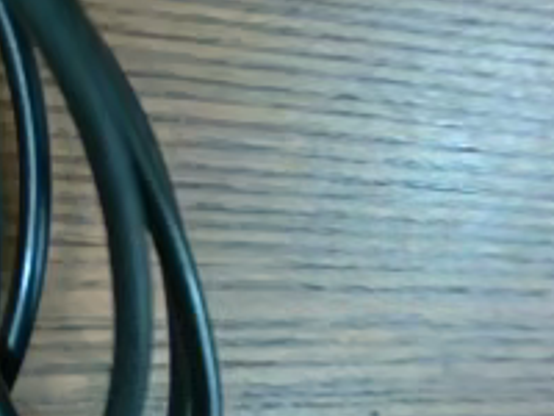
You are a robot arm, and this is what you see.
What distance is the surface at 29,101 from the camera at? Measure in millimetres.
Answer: 100 millimetres
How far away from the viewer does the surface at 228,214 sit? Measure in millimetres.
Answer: 122 millimetres
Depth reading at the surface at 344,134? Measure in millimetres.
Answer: 127 millimetres
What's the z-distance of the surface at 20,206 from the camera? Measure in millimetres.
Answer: 104 millimetres
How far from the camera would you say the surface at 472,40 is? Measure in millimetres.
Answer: 133 millimetres
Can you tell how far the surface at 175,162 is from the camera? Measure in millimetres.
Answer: 116 millimetres
